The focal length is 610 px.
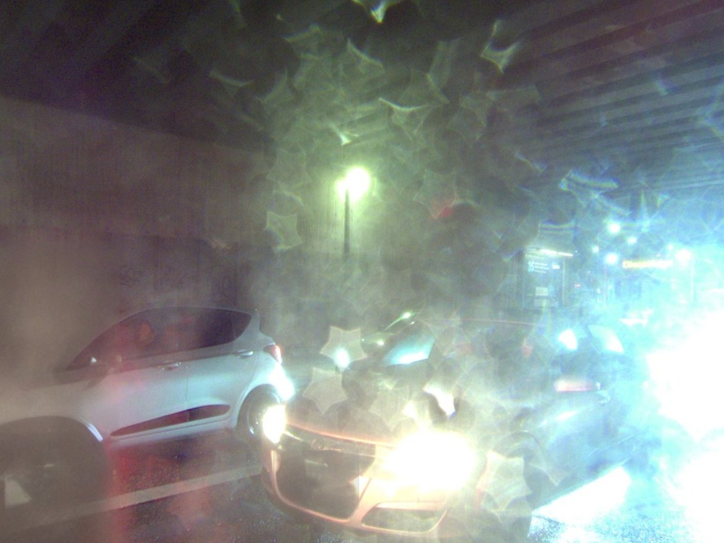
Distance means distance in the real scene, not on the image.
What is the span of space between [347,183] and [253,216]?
140 inches

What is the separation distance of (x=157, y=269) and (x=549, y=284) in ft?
60.9

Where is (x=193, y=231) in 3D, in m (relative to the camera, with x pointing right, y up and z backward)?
(-3.69, 0.85, -12.95)

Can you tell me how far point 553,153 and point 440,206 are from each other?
4091 mm

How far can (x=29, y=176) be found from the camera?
10.2m

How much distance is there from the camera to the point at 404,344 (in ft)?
17.2

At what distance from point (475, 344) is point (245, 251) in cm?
937

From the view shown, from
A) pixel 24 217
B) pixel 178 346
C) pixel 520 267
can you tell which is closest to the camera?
pixel 178 346

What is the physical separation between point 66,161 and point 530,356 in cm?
949

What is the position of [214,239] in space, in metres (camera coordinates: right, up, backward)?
(-3.31, 0.69, -13.36)

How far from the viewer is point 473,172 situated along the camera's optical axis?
63.8 ft

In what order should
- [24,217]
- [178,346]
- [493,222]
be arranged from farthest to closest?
[493,222] > [24,217] > [178,346]

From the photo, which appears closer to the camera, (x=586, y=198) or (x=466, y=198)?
(x=466, y=198)

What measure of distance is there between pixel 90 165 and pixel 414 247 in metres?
10.8

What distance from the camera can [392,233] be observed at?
18.5 m

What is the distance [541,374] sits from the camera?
4.14m

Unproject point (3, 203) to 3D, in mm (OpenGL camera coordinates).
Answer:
(-6215, 1165, -9846)

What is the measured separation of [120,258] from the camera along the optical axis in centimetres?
1156

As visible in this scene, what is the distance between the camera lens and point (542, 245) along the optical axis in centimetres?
2466

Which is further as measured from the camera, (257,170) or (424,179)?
(424,179)

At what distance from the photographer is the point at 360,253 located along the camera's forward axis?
1727 centimetres

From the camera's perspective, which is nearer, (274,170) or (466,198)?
(274,170)

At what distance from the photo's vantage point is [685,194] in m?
23.7
